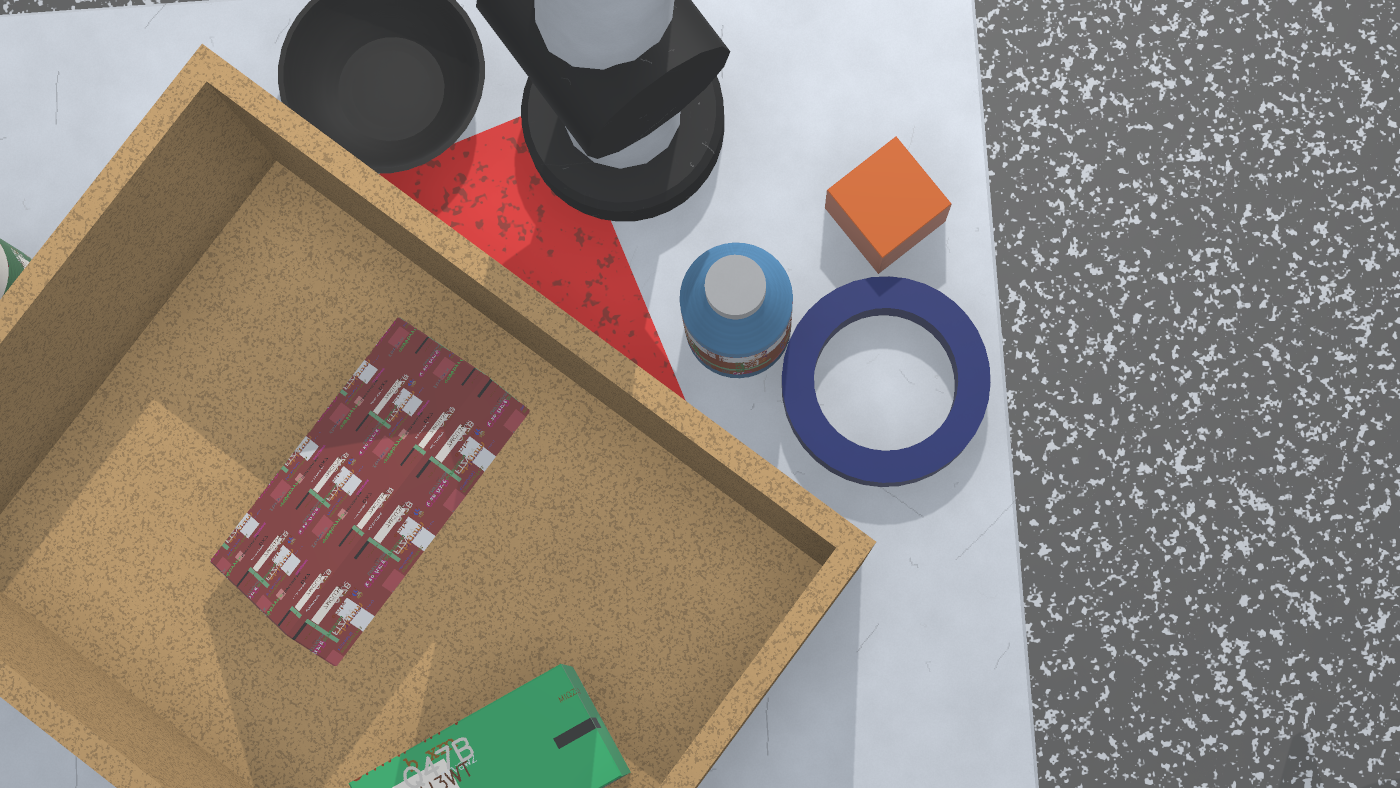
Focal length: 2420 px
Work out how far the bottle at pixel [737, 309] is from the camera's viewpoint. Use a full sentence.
Looking through the camera, the bottle at pixel [737, 309] is about 1.18 m away.
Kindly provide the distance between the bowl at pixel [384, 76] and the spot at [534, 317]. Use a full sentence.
The distance from the bowl at pixel [384, 76] to the spot at [534, 317] is 0.25 m.
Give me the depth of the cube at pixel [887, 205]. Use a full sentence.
From the viewpoint of this photo, the cube at pixel [887, 205] is 1.27 m away.
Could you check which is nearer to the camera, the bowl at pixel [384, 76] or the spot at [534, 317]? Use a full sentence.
Of the spot at [534, 317] and the bowl at pixel [384, 76], the one nearer the lens is the spot at [534, 317].
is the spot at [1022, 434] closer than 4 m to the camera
yes
